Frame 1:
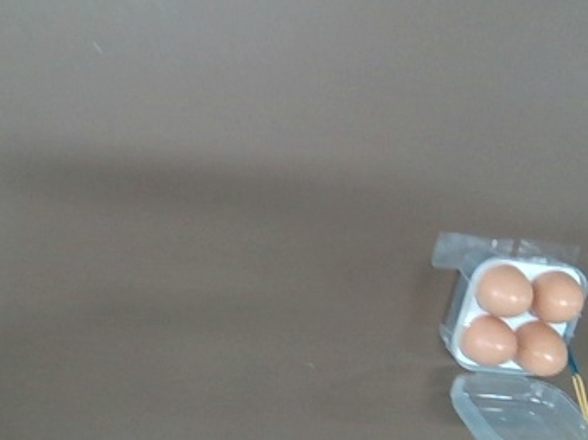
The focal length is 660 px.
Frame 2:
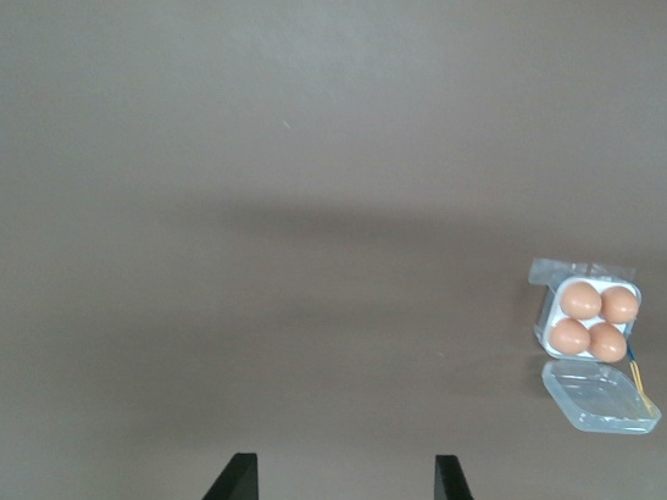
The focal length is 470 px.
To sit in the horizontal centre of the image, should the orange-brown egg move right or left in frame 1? Left.
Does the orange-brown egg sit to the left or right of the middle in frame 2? Right.
